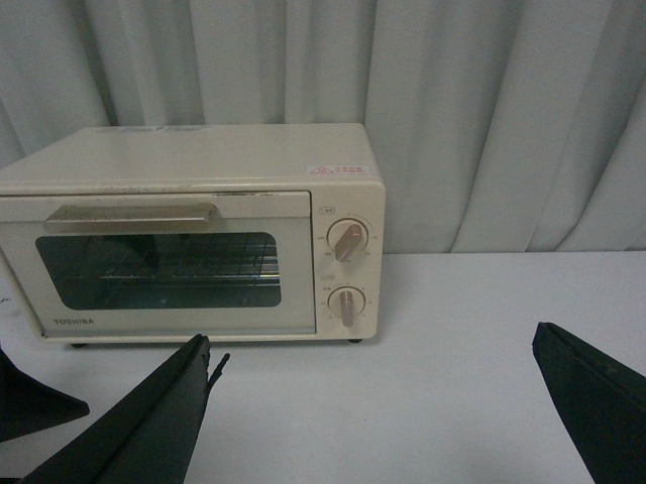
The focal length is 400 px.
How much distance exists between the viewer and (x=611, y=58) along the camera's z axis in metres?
0.47

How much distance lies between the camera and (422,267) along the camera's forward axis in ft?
1.99

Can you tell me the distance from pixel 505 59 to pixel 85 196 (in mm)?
475

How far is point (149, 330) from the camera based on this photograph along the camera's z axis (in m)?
0.43

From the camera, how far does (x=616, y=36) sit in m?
0.46

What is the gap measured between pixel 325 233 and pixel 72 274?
25.2 cm

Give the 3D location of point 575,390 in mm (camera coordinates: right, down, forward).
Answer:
(55, 31, 86)

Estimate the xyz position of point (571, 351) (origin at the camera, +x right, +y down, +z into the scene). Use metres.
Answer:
(0.054, 0.023, 0.086)

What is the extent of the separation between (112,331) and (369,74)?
1.341ft

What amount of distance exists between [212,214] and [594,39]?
17.68 inches

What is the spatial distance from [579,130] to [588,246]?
0.683 feet

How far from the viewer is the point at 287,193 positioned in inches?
13.47

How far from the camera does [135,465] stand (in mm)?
68

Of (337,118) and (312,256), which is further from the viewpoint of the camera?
(337,118)

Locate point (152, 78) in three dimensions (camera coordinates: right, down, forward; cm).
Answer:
(-20.4, -20.3, 47.8)

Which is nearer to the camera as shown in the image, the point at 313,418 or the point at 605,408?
the point at 605,408

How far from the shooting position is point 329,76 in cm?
48.0

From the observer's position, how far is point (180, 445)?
83 mm

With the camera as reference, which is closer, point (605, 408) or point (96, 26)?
point (605, 408)

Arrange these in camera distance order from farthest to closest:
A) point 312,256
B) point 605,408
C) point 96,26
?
point 96,26
point 312,256
point 605,408

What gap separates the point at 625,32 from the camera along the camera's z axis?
45.4 centimetres

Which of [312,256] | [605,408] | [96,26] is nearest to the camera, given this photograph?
[605,408]

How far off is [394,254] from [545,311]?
22.5 centimetres
